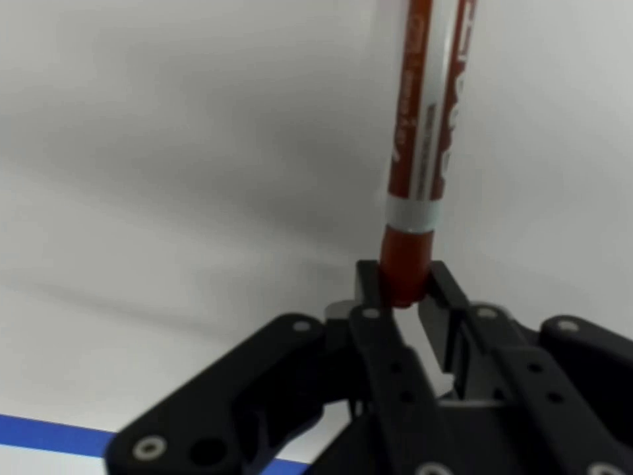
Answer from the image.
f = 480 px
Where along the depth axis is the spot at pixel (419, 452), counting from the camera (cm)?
7 cm
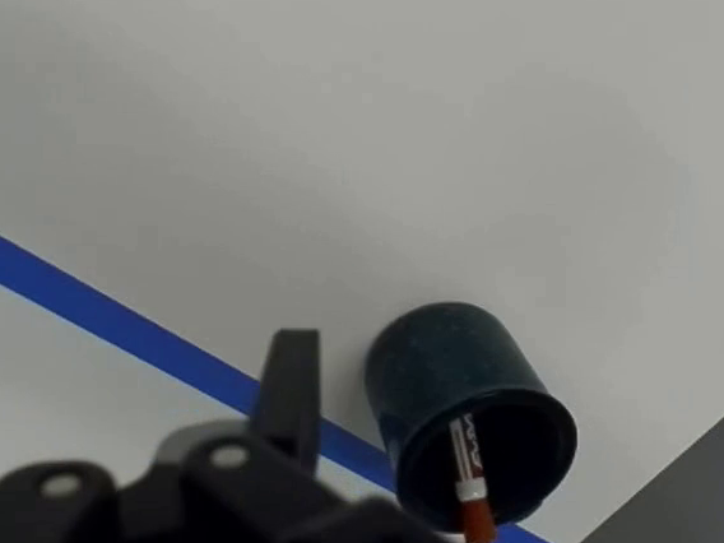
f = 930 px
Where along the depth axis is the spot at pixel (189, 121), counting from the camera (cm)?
45 cm
